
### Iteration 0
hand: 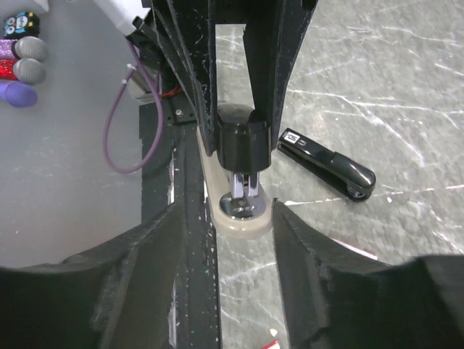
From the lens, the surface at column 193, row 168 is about 46.5 cm away.

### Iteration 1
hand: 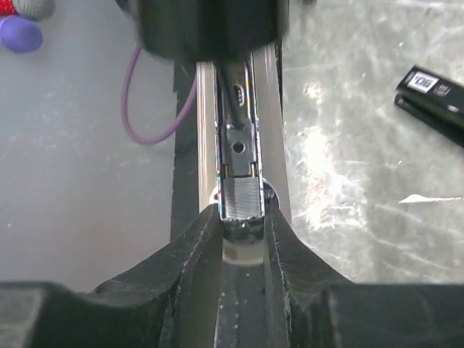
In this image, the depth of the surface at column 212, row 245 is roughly 12.0 cm.
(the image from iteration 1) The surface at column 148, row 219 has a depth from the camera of 42.9 cm.

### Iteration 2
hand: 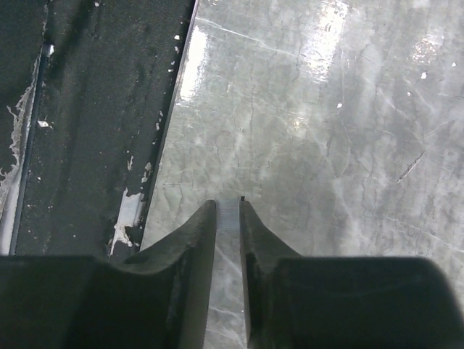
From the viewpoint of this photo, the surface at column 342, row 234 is 15.5 cm away.
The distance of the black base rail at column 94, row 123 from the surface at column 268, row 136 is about 8.7 cm.

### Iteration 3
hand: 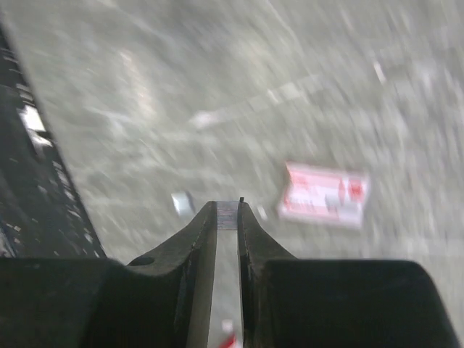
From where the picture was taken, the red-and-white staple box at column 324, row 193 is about 22.0 cm away.
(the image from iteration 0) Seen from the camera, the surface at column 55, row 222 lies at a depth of 48.8 cm.
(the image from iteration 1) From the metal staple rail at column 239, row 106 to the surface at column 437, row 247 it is 24.6 cm.
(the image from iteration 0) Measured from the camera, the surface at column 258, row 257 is 41.3 cm away.
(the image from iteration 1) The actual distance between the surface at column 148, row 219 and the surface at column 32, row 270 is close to 16.8 cm.
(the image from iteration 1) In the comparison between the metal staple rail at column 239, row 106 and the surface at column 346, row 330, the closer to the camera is the surface at column 346, row 330.
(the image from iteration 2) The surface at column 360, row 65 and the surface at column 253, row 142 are 6.5 cm apart.
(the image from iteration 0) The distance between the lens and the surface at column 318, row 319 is 6.9 cm.
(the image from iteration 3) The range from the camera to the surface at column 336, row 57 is 21.6 cm.
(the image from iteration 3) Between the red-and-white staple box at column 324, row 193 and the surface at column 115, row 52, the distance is 19.0 cm.
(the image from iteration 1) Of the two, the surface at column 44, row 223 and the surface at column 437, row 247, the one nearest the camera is the surface at column 437, row 247.
